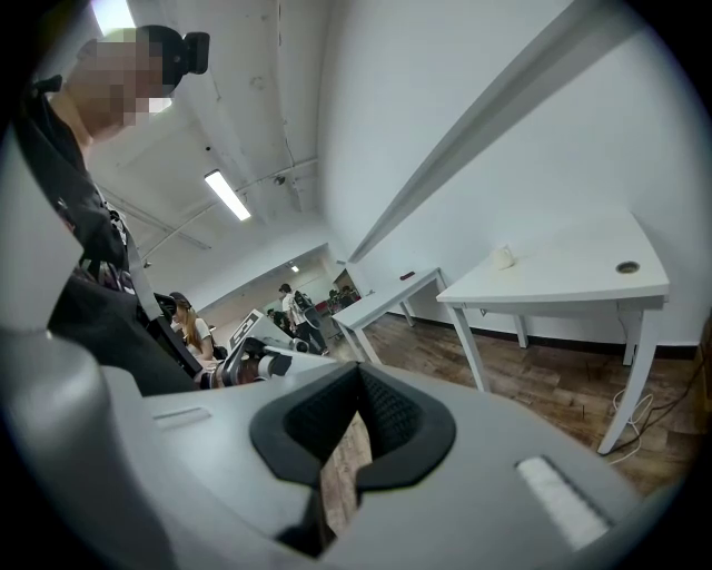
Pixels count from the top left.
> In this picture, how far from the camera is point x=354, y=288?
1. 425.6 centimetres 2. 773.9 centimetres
1
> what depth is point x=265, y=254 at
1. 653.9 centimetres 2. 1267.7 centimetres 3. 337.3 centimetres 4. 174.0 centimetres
3
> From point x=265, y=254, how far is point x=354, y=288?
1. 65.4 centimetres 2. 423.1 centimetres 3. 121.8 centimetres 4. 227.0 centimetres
4
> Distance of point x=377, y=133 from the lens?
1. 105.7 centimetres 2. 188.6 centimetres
1
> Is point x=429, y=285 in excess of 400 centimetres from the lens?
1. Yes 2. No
2
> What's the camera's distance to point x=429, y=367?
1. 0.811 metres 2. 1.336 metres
2
